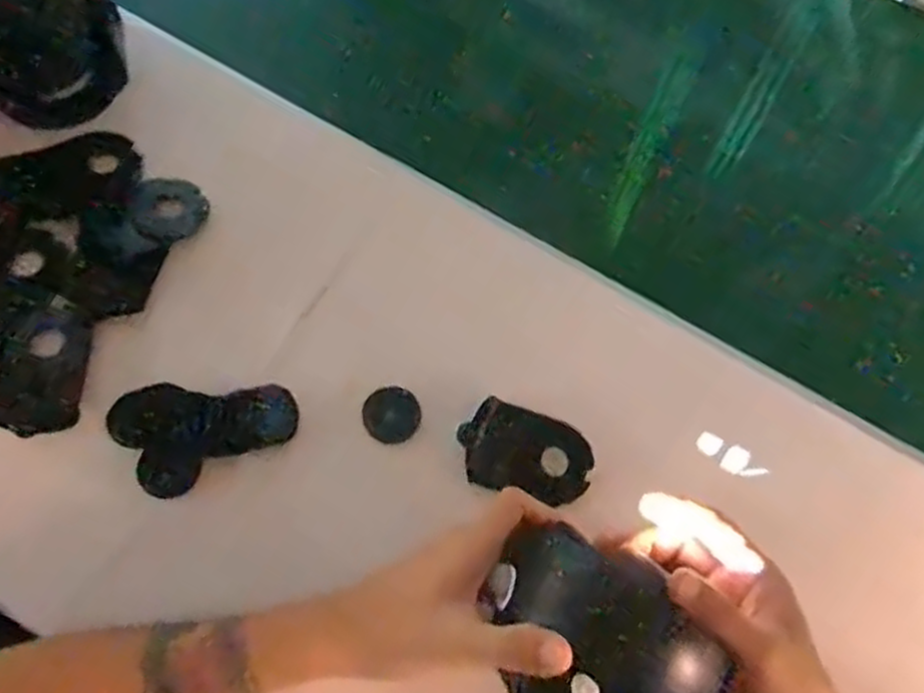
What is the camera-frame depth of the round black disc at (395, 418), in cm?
51.2
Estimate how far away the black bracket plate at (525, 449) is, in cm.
49.8
